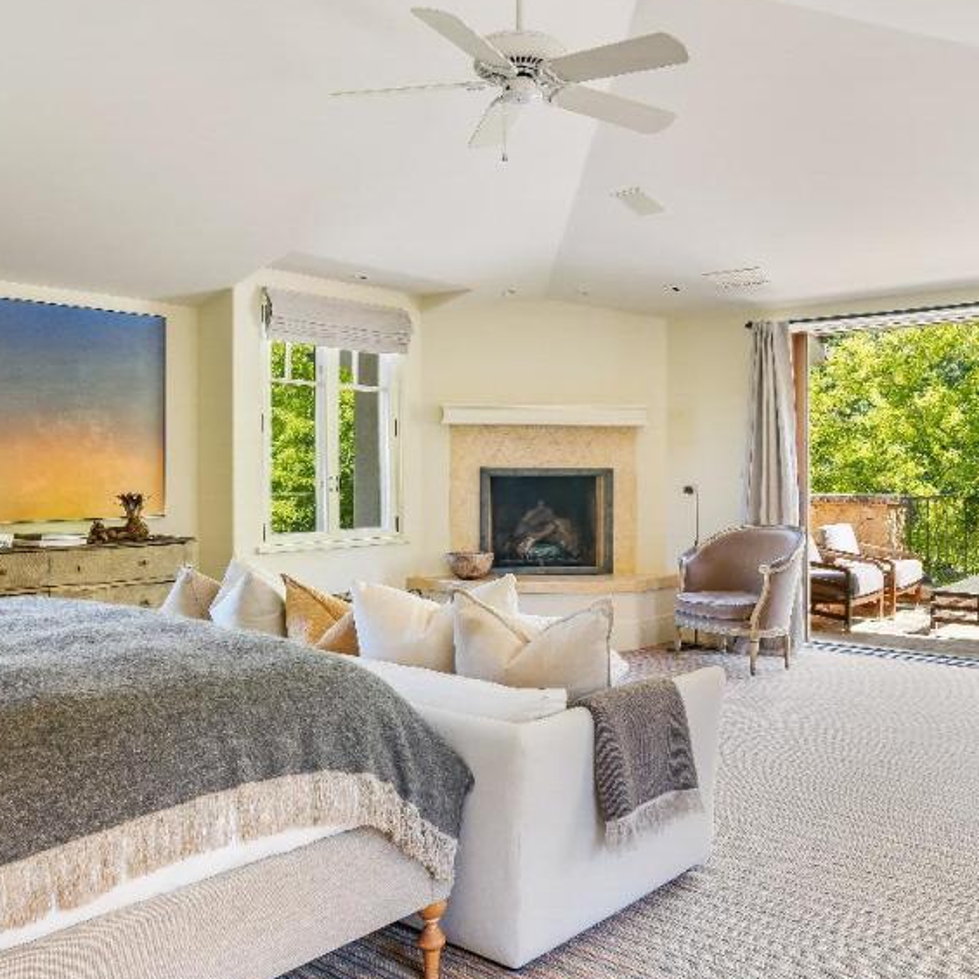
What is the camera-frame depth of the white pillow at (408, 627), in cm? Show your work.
Edge pixels: (353, 627), (452, 627)
Real size across the line of sight ≈ 29.7 cm
Apparent size = 452 - 353 = 99 px
Focal length ≈ 1030 px
Depth = focal length × real size / apparent size = 1030 × 29.7 / 99 = 309.0 cm
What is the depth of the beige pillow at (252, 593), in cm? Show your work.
Edge pixels: (244, 560), (244, 631)
Real size across the line of sight ≈ 23.4 cm
Apparent size = 631 - 560 = 71 px
Depth = focal length × real size / apparent size = 1030 × 23.4 / 71 = 339.5 cm
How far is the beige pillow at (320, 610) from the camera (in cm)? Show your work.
Edge pixels: (283, 575), (358, 654)
Real size across the line of sight ≈ 35.1 cm
Apparent size = √((358 - 283)² + (654 - 575)²) = 109 px
Depth = focal length × real size / apparent size = 1030 × 35.1 / 109 = 331.7 cm
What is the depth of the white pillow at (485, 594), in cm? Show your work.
Edge pixels: (455, 593), (518, 593)
Real size across the line of sight ≈ 19.3 cm
Apparent size = 518 - 455 = 63 px
Depth = focal length × real size / apparent size = 1030 × 19.3 / 63 = 315.5 cm
